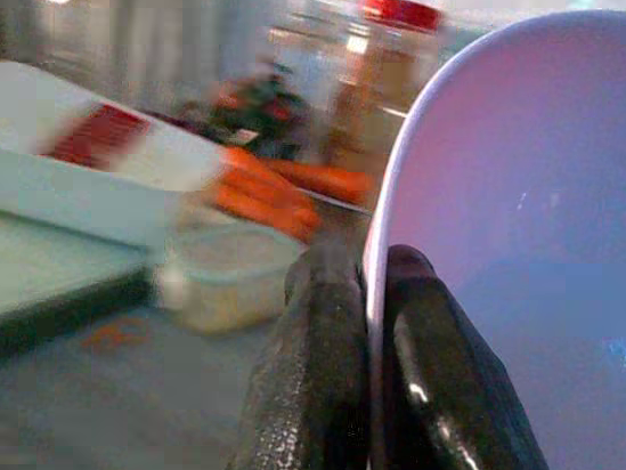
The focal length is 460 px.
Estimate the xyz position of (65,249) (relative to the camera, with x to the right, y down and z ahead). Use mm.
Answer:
(-161, 9, 298)

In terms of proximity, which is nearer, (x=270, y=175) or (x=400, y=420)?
(x=400, y=420)

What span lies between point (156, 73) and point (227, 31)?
0.494 feet

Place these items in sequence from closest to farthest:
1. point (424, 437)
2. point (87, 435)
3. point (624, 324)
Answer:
1. point (424, 437)
2. point (624, 324)
3. point (87, 435)

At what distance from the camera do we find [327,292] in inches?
2.74

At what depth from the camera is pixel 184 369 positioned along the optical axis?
252 mm

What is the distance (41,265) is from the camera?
0.906 ft

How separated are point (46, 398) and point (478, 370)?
0.219 m

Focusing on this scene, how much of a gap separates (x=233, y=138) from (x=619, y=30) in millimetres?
537

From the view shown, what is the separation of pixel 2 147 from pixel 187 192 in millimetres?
120

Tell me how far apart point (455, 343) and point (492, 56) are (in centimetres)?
5.9

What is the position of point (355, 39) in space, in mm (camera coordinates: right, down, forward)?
(54, -251, 595)

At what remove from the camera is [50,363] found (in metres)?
0.233

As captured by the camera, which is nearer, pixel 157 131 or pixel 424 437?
pixel 424 437

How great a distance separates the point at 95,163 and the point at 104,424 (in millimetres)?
190

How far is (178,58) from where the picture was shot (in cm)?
82.3

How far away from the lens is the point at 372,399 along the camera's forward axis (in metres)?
0.066

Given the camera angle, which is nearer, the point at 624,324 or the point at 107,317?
the point at 624,324

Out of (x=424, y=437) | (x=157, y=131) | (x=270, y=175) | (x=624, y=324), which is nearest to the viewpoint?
(x=424, y=437)

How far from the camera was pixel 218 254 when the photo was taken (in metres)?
0.285

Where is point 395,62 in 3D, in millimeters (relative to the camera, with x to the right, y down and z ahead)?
(102, -215, 575)

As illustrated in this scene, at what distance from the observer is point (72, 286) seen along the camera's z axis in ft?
0.859

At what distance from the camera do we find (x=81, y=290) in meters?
0.262
